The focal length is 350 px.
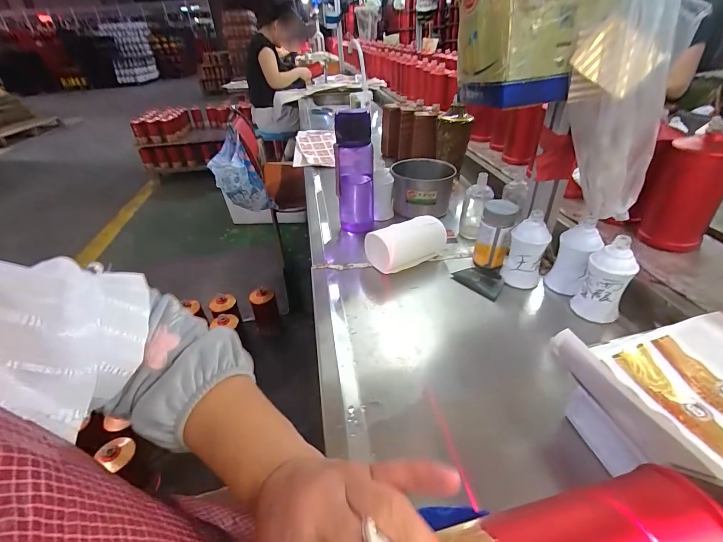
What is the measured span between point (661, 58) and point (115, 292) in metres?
0.587

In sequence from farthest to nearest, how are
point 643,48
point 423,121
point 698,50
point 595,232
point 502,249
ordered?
point 698,50 → point 423,121 → point 502,249 → point 595,232 → point 643,48

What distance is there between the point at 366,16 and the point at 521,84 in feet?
5.417

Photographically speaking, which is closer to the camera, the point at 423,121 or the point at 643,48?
the point at 643,48

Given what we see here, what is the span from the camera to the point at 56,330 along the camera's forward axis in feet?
0.724

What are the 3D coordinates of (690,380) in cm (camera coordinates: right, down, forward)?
(32.5, 10.8, 34.7)

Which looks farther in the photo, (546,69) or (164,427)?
(546,69)

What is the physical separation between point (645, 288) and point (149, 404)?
59.6cm

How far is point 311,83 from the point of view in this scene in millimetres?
2117

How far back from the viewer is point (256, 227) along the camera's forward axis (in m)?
2.269

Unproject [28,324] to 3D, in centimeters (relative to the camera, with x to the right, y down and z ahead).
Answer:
(-18.4, 2.9, 19.4)

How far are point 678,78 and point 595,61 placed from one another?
1.518 metres

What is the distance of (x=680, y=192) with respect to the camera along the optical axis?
1.793 ft

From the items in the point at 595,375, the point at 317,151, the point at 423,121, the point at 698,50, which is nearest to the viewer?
the point at 595,375

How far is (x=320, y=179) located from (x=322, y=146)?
0.109 m

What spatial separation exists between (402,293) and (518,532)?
16.91 inches

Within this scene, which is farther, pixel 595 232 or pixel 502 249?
pixel 502 249

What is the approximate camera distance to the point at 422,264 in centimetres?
61.8

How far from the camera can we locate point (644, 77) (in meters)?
0.397

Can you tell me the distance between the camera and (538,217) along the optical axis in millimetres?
517

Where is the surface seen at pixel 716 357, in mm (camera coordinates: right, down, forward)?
(365, 89, 362)

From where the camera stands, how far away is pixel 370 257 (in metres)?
0.599

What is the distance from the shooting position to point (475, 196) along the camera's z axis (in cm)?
65.7
